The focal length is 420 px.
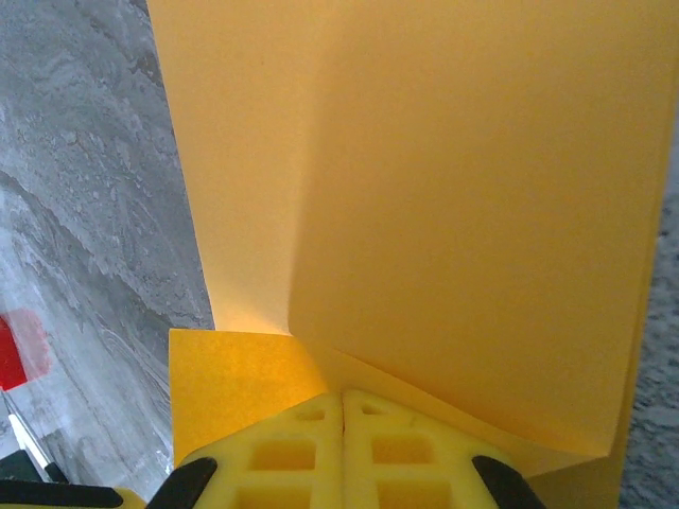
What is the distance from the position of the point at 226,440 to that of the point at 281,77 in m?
0.07

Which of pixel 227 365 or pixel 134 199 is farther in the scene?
pixel 134 199

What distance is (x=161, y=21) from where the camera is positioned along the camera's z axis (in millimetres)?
97

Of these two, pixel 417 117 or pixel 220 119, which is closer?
pixel 417 117

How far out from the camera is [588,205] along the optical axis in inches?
2.07

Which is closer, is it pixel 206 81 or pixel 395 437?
pixel 395 437

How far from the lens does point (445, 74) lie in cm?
6.0

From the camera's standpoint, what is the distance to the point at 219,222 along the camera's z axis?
106mm

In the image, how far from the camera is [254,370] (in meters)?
0.10

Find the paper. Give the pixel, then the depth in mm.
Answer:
(477,212), 62 mm

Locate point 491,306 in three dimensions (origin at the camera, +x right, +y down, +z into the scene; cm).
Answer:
(2.4, 0.8, 6.5)

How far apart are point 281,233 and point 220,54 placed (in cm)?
4.0

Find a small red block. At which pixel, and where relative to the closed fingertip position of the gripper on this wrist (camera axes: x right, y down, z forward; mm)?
(14, 350), offset (-306, 54, 289)

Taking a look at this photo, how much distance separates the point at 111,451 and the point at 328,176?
269mm

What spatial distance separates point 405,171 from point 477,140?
1.3 centimetres

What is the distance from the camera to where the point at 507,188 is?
0.191 ft

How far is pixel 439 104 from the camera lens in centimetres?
6.1

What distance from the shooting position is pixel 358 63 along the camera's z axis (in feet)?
0.22

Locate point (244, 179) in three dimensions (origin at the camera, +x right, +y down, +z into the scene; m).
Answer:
(-0.022, -0.017, 0.095)
